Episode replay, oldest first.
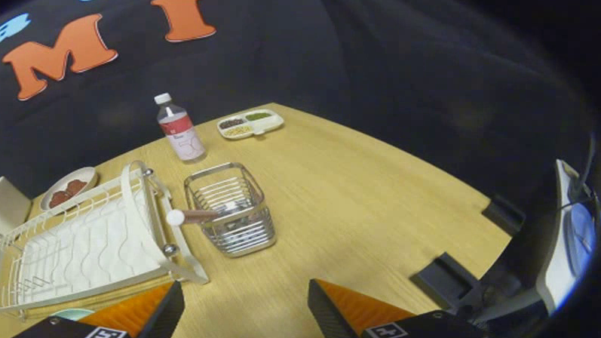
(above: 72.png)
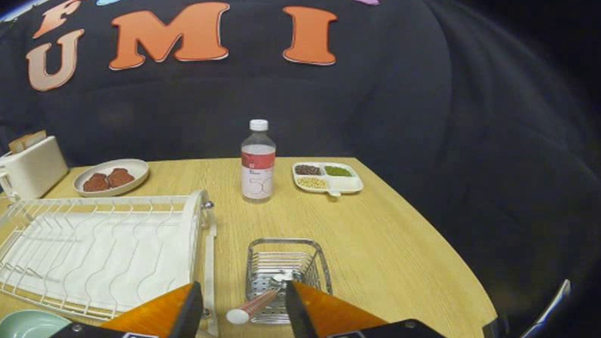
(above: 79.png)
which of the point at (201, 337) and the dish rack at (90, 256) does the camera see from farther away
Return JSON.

{"result": "dish rack at (90, 256)"}

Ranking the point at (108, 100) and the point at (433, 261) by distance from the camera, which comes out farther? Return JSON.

{"result": "point at (108, 100)"}

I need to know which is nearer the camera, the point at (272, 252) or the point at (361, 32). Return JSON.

{"result": "point at (272, 252)"}

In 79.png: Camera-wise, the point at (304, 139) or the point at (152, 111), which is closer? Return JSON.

{"result": "point at (152, 111)"}

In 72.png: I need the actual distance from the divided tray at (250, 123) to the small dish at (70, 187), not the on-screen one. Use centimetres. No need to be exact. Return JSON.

{"result_cm": 52}

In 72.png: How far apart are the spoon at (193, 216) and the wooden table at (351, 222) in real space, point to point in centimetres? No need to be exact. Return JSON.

{"result_cm": 20}

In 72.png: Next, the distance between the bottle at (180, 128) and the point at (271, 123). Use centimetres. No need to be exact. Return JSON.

{"result_cm": 22}

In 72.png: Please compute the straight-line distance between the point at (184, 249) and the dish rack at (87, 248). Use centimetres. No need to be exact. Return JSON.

{"result_cm": 19}

